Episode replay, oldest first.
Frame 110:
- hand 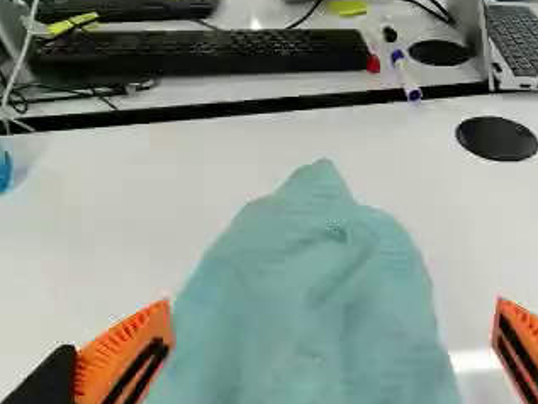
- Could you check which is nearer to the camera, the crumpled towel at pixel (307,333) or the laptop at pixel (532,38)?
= crumpled towel
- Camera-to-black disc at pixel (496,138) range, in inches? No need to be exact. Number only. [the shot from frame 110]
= 17
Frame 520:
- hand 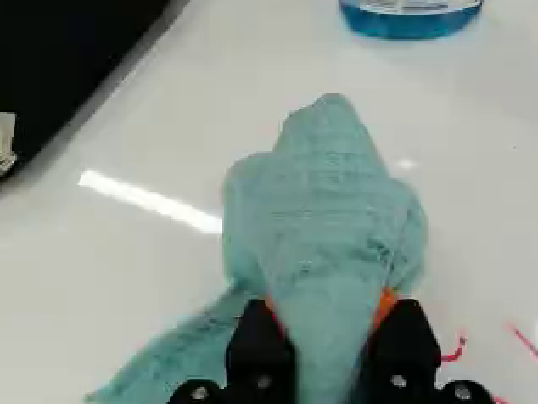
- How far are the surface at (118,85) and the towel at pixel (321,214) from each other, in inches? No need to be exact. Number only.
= 8
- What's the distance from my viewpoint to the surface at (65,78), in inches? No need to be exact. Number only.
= 11
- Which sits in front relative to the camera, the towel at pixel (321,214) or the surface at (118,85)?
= towel at pixel (321,214)
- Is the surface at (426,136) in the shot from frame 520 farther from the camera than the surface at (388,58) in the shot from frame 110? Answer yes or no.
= no
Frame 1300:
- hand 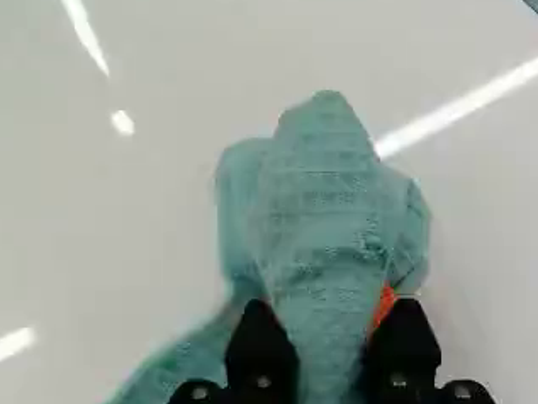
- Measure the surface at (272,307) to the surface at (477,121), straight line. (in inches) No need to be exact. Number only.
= 7
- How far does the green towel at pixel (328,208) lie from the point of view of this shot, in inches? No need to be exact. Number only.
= 6
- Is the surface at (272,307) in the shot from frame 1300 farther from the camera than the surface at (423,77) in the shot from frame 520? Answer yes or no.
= no
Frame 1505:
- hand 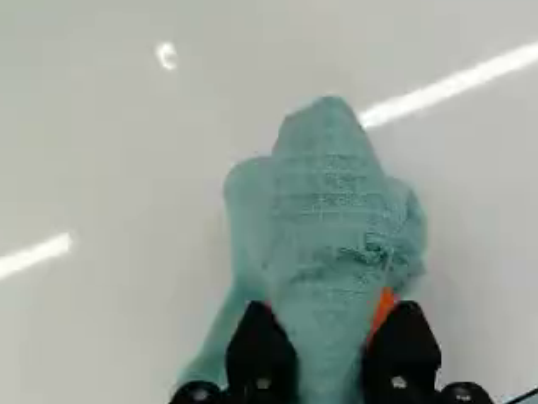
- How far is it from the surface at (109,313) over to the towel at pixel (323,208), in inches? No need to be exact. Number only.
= 7
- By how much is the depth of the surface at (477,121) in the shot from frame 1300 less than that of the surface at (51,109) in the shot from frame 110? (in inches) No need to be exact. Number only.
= 12
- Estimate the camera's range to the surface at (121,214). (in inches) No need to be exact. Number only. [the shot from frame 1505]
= 11
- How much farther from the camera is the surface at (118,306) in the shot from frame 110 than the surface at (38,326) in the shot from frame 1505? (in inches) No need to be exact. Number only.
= 2
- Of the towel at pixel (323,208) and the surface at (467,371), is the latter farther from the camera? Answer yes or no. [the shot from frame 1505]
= yes
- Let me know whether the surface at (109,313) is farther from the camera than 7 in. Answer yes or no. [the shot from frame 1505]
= yes
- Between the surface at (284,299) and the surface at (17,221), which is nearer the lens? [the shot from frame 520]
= surface at (284,299)
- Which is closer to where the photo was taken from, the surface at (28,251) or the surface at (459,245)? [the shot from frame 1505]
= surface at (459,245)
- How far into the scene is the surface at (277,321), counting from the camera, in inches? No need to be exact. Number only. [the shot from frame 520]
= 6
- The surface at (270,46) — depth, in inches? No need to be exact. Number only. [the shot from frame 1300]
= 11
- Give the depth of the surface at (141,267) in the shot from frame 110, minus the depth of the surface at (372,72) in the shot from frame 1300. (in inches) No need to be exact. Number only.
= 3
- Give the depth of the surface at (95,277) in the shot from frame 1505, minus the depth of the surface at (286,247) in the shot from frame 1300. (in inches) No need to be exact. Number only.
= 5
